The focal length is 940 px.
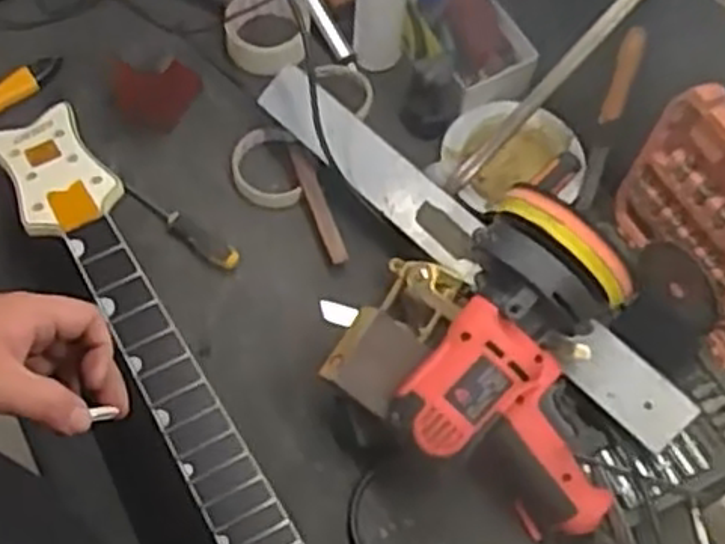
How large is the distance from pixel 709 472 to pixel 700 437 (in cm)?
3.0

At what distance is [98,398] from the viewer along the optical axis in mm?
553

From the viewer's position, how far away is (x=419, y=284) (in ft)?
2.701

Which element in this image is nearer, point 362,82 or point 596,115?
point 596,115

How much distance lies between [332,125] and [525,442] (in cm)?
34.7

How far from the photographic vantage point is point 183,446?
70.4cm

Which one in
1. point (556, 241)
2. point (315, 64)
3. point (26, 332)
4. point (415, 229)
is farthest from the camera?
point (315, 64)

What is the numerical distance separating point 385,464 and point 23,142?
467 mm

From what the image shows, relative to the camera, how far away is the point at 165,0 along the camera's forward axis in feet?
3.384

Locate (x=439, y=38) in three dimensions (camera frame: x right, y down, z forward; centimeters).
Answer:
(7.7, -23.8, 98.1)

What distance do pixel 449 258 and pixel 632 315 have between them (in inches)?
6.74

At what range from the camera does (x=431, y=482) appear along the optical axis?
30.19 inches

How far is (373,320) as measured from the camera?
29.89 inches

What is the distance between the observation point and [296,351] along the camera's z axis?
851 millimetres

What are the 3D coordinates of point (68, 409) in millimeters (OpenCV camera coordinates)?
(-163, 76, 510)

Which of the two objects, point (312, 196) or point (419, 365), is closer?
point (419, 365)

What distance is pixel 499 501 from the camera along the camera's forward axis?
30.90 inches

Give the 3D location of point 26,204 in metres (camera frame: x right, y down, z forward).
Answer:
(-0.308, -0.062, 0.839)

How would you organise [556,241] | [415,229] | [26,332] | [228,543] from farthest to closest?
[415,229]
[556,241]
[228,543]
[26,332]

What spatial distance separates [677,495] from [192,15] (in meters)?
0.679

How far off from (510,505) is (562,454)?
2.81 inches

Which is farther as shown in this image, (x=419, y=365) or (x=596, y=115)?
(x=596, y=115)

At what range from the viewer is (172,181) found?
36.76 inches
